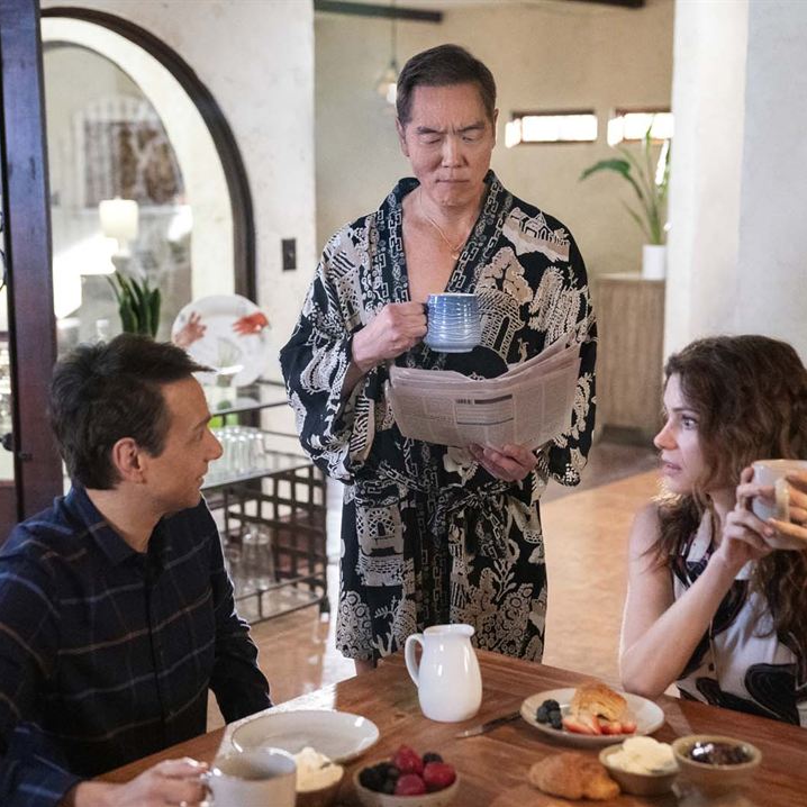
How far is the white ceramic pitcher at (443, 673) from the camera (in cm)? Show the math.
Edges: (443, 624), (443, 723)
Physical size ≈ 11.5 cm
Apparent size = 723 - 624 = 99 px
Focal length ≈ 1350 px
Depth = focal length × physical size / apparent size = 1350 × 11.5 / 99 = 156.8 cm
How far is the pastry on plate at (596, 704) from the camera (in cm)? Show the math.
Edges: (571, 700), (629, 713)
Physical size ≈ 6.8 cm
Apparent size = √((629 - 571)² + (713 - 700)²) = 59 px
Depth = focal length × physical size / apparent size = 1350 × 6.8 / 59 = 155.6 cm
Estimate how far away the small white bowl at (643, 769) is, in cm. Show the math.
Edges: (600, 763), (676, 763)
Physical size ≈ 7.7 cm
Apparent size = 676 - 600 = 76 px
Depth = focal length × physical size / apparent size = 1350 × 7.7 / 76 = 136.8 cm
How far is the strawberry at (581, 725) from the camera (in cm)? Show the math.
Edges: (562, 725), (598, 727)
Physical size ≈ 4.0 cm
Apparent size = √((598 - 562)² + (727 - 725)²) = 36 px
Depth = focal length × physical size / apparent size = 1350 × 4.0 / 36 = 150.0 cm
